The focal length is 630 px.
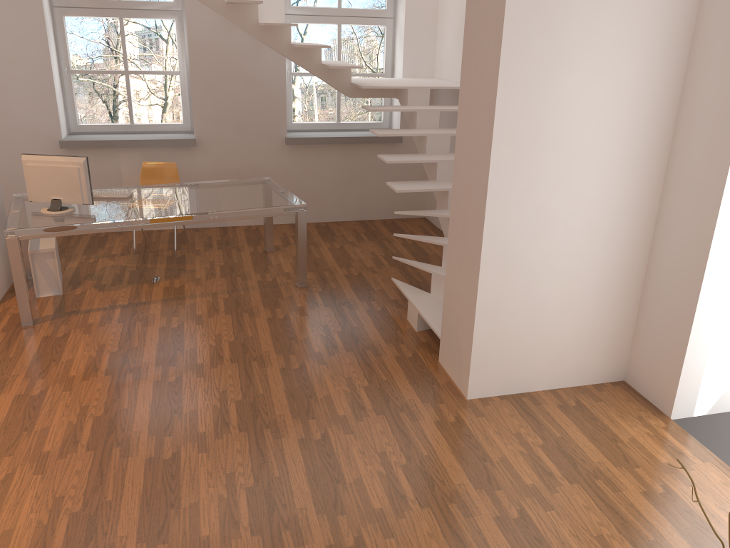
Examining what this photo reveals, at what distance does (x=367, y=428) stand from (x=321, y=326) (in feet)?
4.45

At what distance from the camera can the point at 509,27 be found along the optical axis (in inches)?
124

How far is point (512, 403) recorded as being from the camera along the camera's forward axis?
389 centimetres

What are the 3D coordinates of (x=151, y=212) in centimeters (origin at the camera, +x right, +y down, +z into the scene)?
(-167, -48, 495)

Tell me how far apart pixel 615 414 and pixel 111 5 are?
602 centimetres

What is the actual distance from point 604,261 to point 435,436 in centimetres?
146

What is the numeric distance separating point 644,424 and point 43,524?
10.6 feet

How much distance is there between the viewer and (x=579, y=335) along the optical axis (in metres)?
3.96

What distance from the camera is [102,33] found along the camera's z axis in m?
8.03

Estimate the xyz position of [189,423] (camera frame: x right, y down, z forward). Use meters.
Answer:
(-1.00, 0.85, 3.61)

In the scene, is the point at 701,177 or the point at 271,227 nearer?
the point at 701,177

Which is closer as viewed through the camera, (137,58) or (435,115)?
(435,115)

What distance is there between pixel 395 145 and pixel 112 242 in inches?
129

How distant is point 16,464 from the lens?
3239 mm

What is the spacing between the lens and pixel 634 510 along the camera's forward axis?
3.04m

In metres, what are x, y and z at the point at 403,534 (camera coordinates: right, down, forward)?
(0.17, 1.18, 2.86)

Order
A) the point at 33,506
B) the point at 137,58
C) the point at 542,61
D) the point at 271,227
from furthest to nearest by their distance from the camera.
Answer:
the point at 137,58 > the point at 271,227 > the point at 542,61 > the point at 33,506

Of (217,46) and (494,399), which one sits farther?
(217,46)

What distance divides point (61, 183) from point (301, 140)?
2.78 m

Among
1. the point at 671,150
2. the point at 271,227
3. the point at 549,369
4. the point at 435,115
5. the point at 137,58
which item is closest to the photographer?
the point at 671,150

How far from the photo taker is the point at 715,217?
335cm

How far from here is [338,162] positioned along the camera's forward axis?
724 cm

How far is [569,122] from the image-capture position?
3.42 metres
